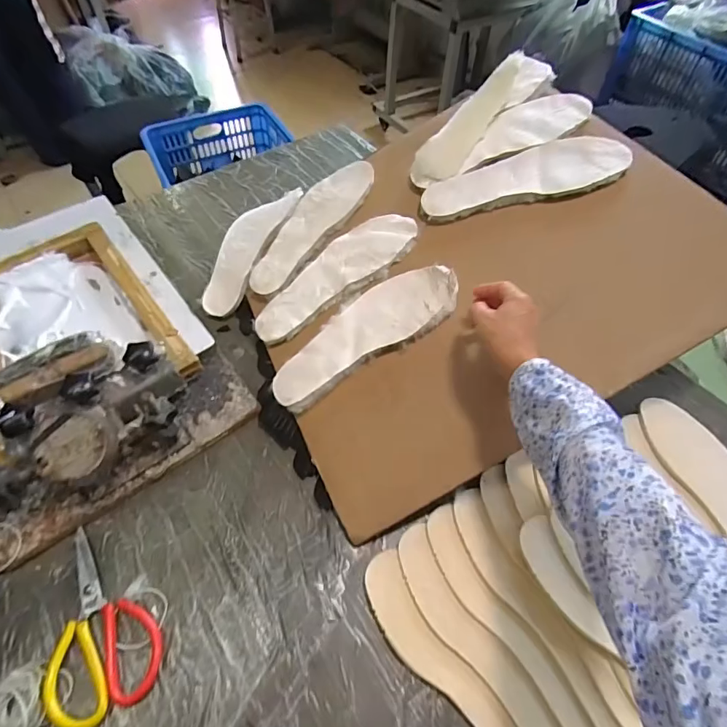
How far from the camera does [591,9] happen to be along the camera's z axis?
144.6 cm

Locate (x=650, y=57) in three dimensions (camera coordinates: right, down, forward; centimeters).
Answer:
(89.3, -95.2, 138.2)

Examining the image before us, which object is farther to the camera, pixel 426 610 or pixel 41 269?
pixel 41 269

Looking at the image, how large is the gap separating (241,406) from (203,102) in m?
2.433

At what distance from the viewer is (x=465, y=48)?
2.268 meters

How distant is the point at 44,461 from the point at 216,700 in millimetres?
293

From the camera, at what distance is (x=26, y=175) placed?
84.59 inches

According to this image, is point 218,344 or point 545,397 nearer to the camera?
point 545,397

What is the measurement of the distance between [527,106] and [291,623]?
772 mm

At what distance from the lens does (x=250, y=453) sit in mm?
578

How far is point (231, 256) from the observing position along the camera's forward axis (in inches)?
28.37

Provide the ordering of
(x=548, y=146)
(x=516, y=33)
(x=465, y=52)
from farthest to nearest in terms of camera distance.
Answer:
(x=465, y=52)
(x=516, y=33)
(x=548, y=146)

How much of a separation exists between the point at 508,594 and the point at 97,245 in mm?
763

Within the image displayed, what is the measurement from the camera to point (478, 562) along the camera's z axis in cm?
48.0

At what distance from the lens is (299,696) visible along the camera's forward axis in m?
0.431

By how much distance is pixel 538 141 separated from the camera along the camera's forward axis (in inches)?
25.70

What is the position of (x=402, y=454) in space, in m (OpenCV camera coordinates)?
(0.048, 0.112, 0.548)

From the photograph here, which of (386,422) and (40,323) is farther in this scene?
(40,323)

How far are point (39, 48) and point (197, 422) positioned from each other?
2118 mm

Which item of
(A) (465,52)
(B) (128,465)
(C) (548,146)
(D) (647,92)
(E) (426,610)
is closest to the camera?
(E) (426,610)

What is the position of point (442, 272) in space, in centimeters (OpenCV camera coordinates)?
(10.5, -12.1, 58.9)

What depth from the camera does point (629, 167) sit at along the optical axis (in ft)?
1.933

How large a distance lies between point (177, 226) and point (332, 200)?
0.314 metres
